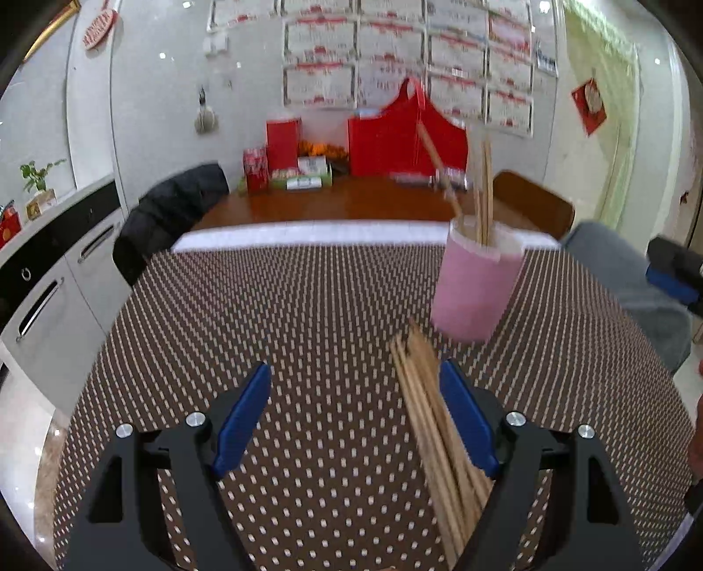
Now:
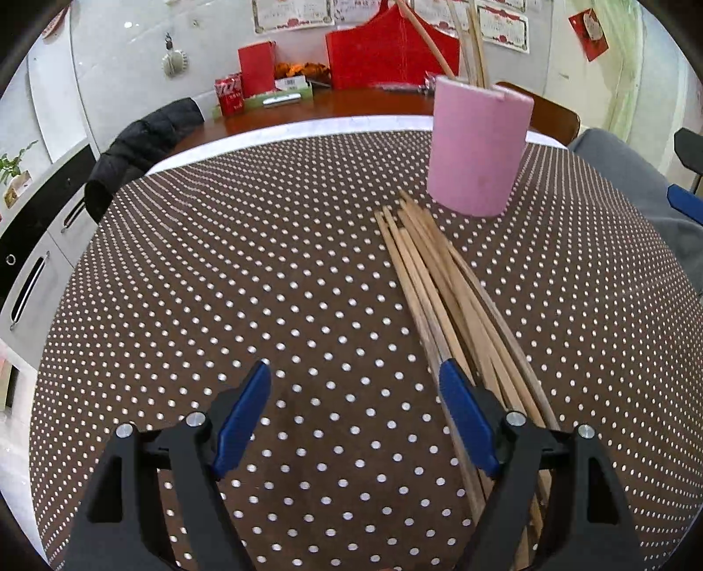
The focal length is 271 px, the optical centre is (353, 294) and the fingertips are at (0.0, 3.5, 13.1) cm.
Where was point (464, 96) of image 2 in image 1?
[466, 257]
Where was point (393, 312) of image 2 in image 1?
[398, 424]
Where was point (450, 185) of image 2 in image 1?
[449, 319]
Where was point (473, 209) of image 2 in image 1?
[466, 335]
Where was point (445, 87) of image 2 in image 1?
[452, 245]
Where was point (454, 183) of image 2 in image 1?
[453, 321]
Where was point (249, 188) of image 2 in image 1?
[277, 291]
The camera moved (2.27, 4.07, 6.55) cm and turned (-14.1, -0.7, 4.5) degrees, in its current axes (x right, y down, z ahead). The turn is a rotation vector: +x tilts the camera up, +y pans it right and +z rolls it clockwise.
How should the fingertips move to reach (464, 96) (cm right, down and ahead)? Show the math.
Same point in image 1: (466, 257)
Lens distortion: too large to triangulate
Depth by eye: about 13.7 cm
Right of the camera: about 7.6 cm
Down from the camera: about -13.6 cm
From the fingertips = (right, down, depth) - fingertips = (7.6, -13.6, 13.7) - (0.0, 3.5, 13.1) = (7.6, -17.1, 0.6) cm
Between the fingers? no
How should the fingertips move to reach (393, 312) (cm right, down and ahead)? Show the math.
Same point in image 1: (398, 424)
Lens distortion: too large to triangulate
Depth by eye: about 15.2 cm
Right of the camera = (x - centre x) * depth / focal length = (393 - 353) * 15.2 / 271 = 2.2 cm
Down from the camera = (y - centre y) * depth / focal length = (312 - 294) * 15.2 / 271 = 1.0 cm
From the fingertips = (right, down, depth) - fingertips = (2.2, 1.0, 15.2) - (0.0, 3.5, 13.1) = (2.2, -2.5, 2.1) cm
Between the fingers? no
